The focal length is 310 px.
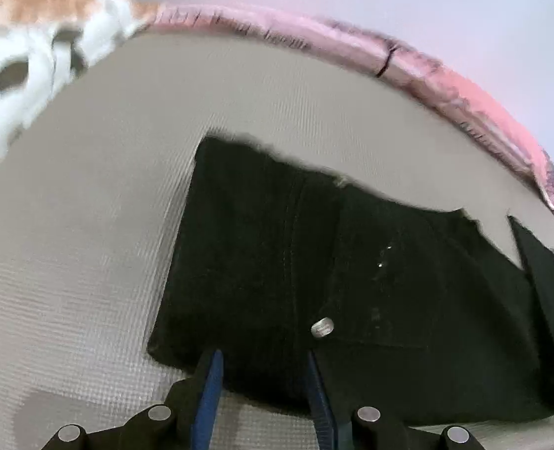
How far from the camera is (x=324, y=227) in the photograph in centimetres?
18.8

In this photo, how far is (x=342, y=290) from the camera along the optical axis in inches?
7.06

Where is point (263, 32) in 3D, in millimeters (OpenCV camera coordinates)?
(-16, -306, 412)

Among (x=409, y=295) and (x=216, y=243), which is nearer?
(x=216, y=243)

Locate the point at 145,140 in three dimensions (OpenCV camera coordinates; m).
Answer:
(-0.108, -0.074, 0.235)

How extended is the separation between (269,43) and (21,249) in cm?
42.7

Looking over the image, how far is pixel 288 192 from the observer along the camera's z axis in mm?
187

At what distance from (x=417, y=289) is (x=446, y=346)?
0.054m

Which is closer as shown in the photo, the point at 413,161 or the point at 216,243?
the point at 216,243

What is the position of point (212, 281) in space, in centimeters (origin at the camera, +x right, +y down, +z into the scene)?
(-3.2, 2.8, 15.0)

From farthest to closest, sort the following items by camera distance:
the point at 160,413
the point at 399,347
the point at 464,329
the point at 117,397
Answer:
1. the point at 464,329
2. the point at 399,347
3. the point at 117,397
4. the point at 160,413

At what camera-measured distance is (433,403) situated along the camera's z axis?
17.3 cm

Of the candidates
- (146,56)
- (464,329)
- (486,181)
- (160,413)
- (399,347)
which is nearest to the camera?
(160,413)

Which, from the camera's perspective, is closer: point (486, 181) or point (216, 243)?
point (216, 243)

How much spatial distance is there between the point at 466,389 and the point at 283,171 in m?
0.222

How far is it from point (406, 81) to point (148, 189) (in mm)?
449

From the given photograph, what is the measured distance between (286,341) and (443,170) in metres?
0.341

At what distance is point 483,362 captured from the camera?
20.9 cm

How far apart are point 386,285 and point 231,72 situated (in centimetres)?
29.0

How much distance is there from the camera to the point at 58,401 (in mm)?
115

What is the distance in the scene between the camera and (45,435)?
10.1 cm

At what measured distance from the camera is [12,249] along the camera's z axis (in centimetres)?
15.0

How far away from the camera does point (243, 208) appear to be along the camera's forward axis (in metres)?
0.172
